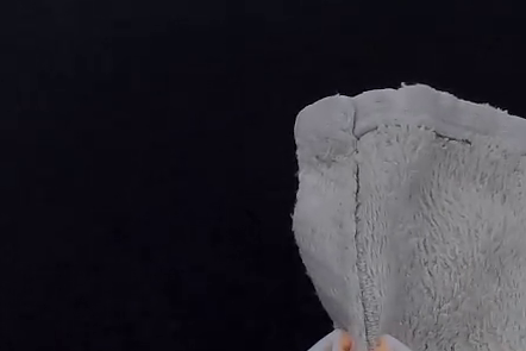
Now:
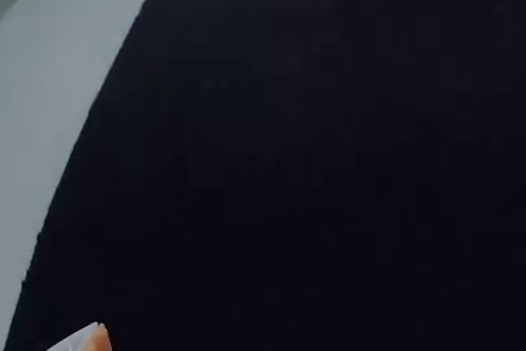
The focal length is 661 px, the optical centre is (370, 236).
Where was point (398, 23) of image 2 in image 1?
out of view
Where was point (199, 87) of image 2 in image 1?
out of view
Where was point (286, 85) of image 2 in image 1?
[38, 21]
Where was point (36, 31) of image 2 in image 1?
out of view
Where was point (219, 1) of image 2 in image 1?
out of view
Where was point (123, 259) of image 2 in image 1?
out of view
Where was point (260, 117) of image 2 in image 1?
[3, 77]
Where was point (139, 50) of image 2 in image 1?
out of view
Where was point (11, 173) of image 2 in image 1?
out of view
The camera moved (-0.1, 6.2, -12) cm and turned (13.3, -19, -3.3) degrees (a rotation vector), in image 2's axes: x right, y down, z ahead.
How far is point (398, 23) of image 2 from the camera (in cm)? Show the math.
Match in image 1: out of view, so can't triangulate
Depth by eye ≈ 49.3 cm
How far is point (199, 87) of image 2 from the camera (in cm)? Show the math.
Match in image 1: out of view, so can't triangulate
Depth by eye ≈ 45.2 cm
